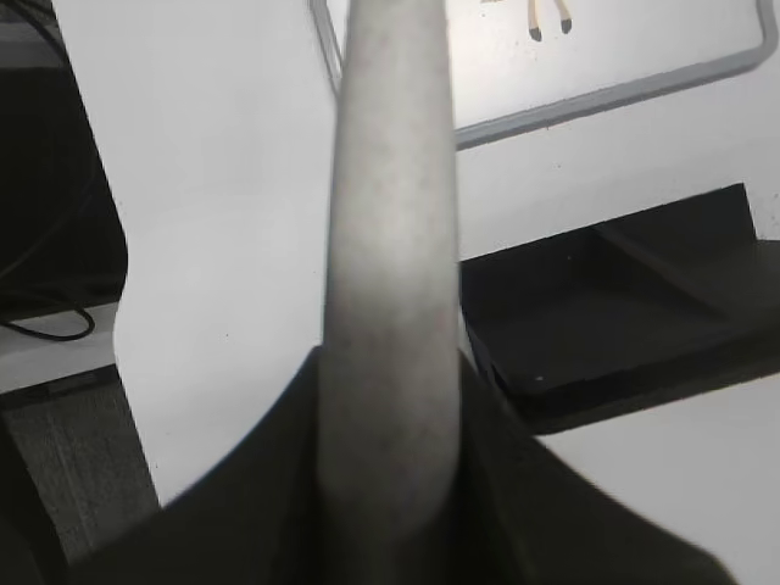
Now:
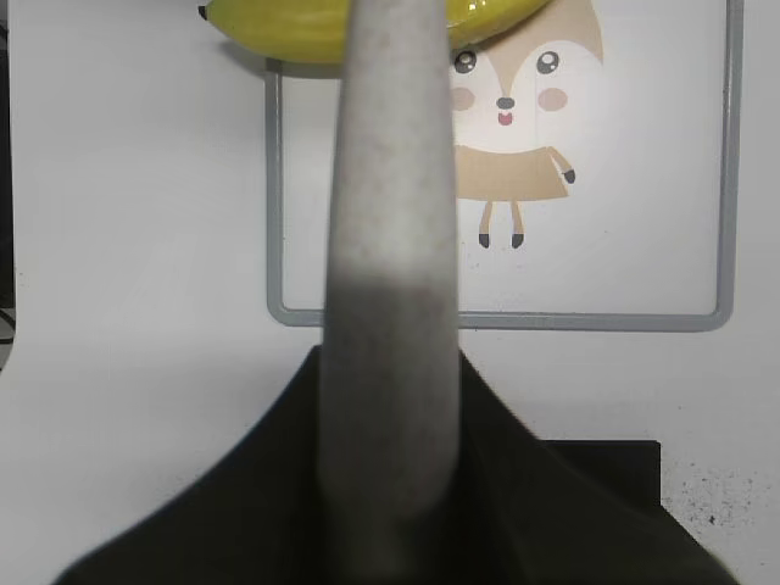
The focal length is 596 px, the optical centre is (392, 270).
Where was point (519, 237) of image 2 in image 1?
[567, 22]
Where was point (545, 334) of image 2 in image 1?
[612, 111]
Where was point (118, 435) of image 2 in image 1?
[245, 314]
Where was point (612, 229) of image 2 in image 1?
out of view
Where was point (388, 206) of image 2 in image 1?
moved
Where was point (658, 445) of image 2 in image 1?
[743, 186]
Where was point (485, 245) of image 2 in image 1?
[538, 39]
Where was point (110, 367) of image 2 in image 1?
[220, 254]
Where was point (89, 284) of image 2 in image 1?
[179, 182]
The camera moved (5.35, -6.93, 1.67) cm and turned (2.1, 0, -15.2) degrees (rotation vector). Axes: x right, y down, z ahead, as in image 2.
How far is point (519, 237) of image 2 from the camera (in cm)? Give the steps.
In image 1: (567, 22)
Lens distortion: small
Without the rotation = (567, 22) rotated by (-2.1, 0, 15.2) degrees = (620, 100)
Shift in y = 100 − 237 = -137 px
Pixels from centre = 100 − 270 = -170 px
Depth = (focal length × move down − pixels from centre × move ahead) / shift = (596 × (-6.93) − (-170) × 1.67) / (-137) = (-4130.28 − (-283.9)) / (-137) = -3846.38 / (-137) = 28.1 cm
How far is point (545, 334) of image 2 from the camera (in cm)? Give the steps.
In image 1: (612, 111)
Lens distortion: small
Without the rotation = (612, 111) rotated by (-2.1, 0, 15.2) degrees = (641, 196)
Shift in y = 196 − 334 = -138 px
Pixels from centre = 196 − 270 = -74 px
Depth = (focal length × move down − pixels from centre × move ahead) / shift = (596 × (-6.93) − (-74) × 1.67) / (-138) = (-4130.28 − (-123.58)) / (-138) = -4006.7 / (-138) = 29.0 cm
